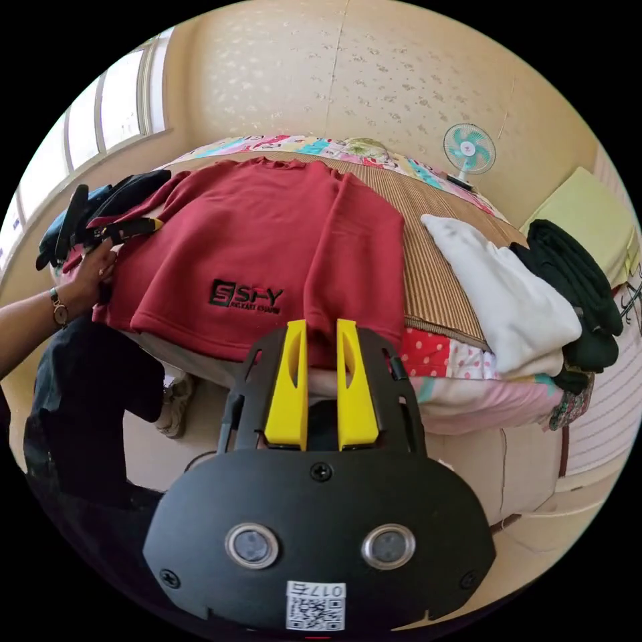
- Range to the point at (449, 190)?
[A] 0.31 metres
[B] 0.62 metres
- [B] 0.62 metres
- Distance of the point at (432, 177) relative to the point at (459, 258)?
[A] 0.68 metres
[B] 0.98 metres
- [B] 0.98 metres
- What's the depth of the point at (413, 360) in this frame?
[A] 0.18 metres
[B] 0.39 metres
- [A] 0.18 metres
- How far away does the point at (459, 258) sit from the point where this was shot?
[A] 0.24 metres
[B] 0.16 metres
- [A] 0.24 metres
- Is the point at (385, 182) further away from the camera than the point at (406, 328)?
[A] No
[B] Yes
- [B] Yes
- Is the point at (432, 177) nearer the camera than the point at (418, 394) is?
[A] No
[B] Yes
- [A] No
